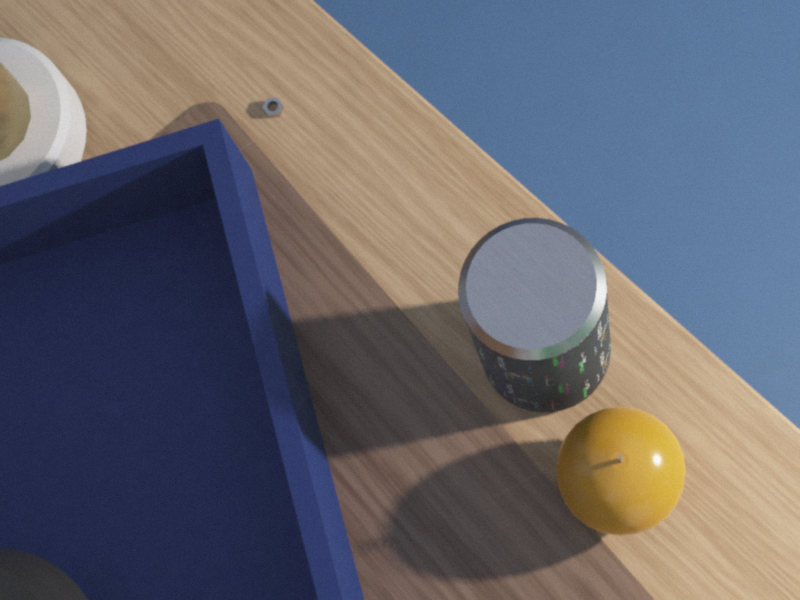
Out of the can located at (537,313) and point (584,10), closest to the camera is the can located at (537,313).
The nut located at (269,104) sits 91.8 centimeters from the camera.
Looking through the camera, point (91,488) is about 87.0 centimeters away.
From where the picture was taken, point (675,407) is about 84.6 centimeters away.
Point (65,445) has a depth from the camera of 87.8 centimeters.
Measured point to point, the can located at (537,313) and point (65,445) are 28.0 centimeters apart.
